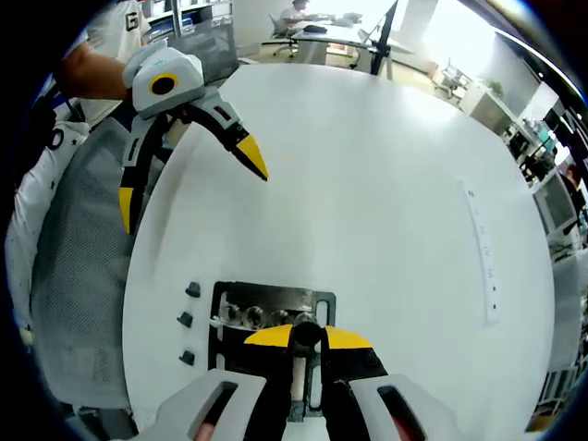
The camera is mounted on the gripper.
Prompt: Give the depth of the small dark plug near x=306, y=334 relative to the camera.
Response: I'd say 11.1 centimeters.

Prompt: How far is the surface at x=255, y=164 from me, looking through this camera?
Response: Its depth is about 19.1 centimeters.

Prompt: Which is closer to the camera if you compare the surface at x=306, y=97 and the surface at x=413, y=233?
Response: The surface at x=413, y=233.

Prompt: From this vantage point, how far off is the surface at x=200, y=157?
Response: Maybe 29.8 centimeters.

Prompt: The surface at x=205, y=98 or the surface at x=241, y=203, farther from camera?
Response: My answer is the surface at x=241, y=203.

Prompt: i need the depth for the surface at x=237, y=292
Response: Close to 16.5 centimeters.

